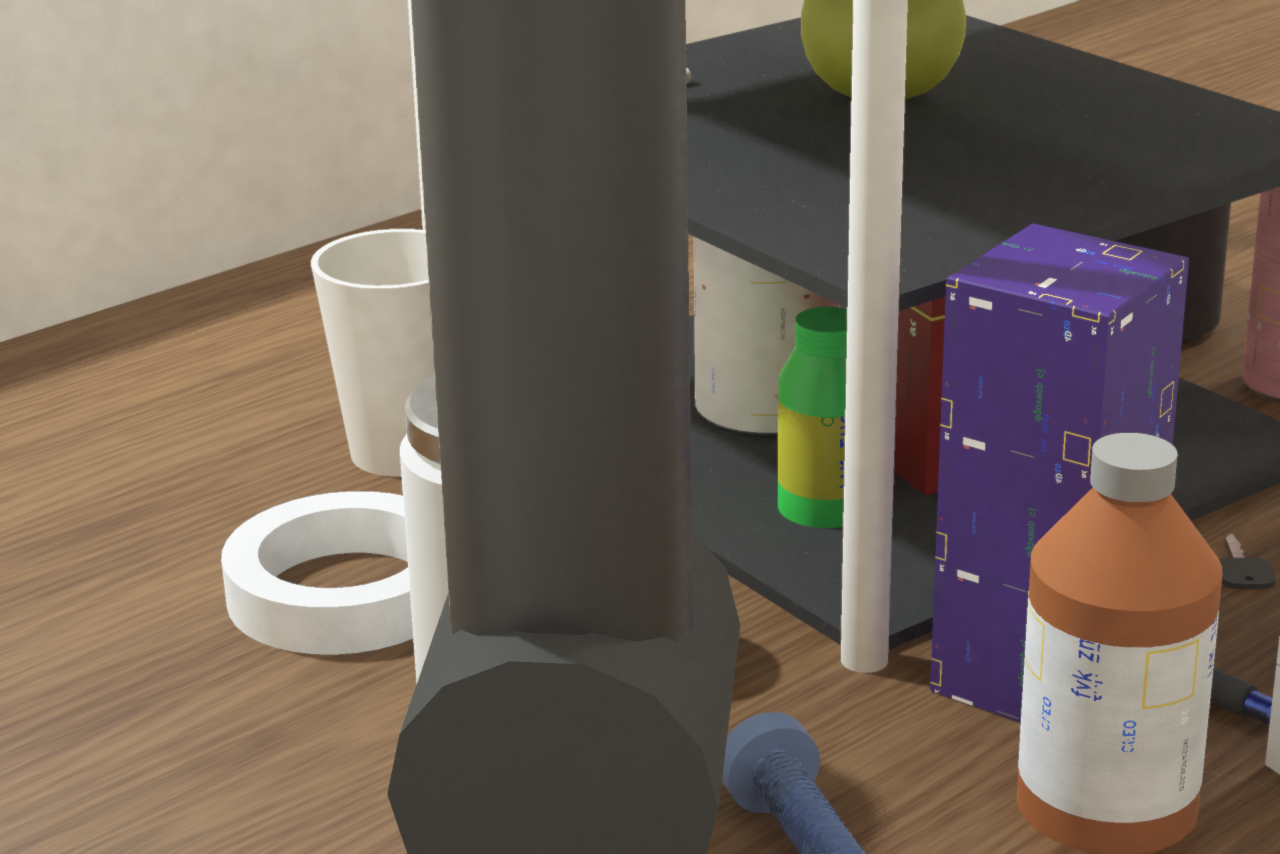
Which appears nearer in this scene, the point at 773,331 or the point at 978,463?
the point at 978,463

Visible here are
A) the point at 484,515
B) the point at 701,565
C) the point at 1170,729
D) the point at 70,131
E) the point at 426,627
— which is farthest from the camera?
the point at 70,131

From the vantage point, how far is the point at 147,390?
1.28m

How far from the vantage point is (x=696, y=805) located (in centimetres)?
69.1

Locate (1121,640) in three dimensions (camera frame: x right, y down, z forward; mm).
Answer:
(173, 77, 843)

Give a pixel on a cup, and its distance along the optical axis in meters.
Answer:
(376, 336), 1.136 meters

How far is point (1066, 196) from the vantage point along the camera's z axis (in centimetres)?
104.5

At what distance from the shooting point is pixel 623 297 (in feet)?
2.12

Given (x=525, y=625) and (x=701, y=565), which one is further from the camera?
(x=701, y=565)

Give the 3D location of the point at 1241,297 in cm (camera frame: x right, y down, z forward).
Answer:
(34.8, -7.5, 136.3)

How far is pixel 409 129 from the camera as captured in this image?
149.6 centimetres

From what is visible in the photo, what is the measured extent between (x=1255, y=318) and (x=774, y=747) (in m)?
0.46

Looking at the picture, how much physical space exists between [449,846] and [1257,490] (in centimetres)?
57.3

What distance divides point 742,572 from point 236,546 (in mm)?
230

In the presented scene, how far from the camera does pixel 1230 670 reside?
1.00 meters

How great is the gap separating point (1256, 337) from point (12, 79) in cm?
68.6

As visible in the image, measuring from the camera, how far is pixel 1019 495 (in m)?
0.92

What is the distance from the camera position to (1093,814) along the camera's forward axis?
2.880 feet
